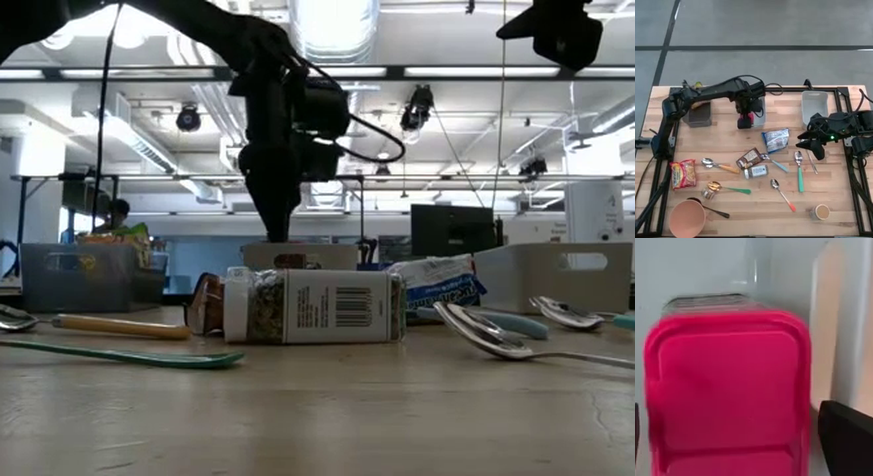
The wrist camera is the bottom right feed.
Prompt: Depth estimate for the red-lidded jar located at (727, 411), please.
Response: The red-lidded jar located at (727, 411) sits about 101 mm away.

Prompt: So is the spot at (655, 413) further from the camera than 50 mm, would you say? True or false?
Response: true

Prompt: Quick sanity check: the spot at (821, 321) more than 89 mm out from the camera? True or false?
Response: true

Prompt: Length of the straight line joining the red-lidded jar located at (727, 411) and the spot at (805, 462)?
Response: ~30 mm

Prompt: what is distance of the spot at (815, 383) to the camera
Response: About 201 mm from the camera.

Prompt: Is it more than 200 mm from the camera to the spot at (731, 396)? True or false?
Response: false

